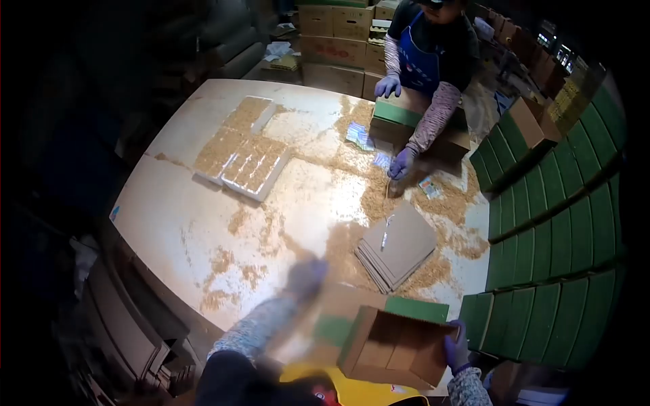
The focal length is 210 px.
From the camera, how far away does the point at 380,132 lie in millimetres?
873

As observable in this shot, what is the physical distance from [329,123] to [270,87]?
1.578 feet

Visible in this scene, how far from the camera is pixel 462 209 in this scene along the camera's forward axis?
0.725m

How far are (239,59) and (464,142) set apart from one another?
2.319 meters

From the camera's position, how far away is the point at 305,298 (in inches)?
19.11

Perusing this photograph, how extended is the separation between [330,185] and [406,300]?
0.507m

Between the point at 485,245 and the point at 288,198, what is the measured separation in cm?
84.7

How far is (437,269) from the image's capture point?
0.629m

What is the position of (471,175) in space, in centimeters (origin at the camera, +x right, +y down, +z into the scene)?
(71.8, -10.1, 77.9)

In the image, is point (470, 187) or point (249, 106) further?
point (249, 106)

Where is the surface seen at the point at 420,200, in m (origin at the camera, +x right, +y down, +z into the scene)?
(0.399, 0.013, 0.744)

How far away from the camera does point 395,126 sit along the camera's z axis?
2.812 ft

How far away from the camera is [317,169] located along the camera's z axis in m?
0.822

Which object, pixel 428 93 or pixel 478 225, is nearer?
pixel 478 225

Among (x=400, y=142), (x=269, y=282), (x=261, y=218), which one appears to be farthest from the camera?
(x=400, y=142)

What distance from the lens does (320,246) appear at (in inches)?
27.08

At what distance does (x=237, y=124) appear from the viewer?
2.862 ft

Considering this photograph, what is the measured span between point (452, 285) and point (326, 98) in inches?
41.46

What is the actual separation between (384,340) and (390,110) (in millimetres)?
830

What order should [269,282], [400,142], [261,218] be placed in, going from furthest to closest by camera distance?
[400,142] → [261,218] → [269,282]

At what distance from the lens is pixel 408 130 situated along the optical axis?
0.848 meters

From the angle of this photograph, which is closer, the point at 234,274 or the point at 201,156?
the point at 234,274

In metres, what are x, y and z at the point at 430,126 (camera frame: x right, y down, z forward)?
(0.386, -0.246, 0.617)
